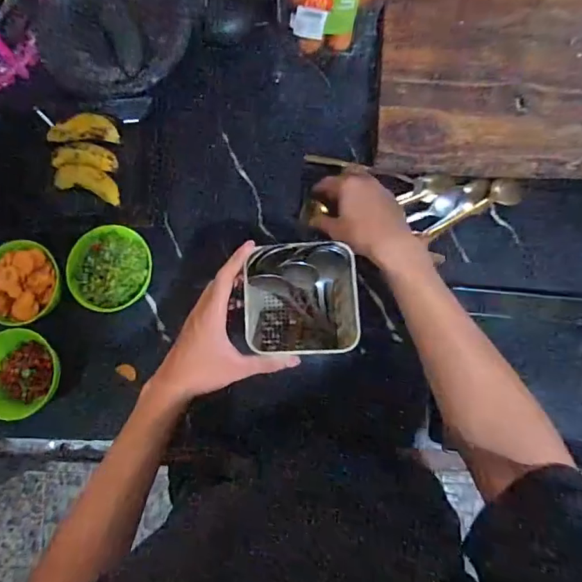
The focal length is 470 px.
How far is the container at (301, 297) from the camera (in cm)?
54.9
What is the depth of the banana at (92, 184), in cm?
67.6
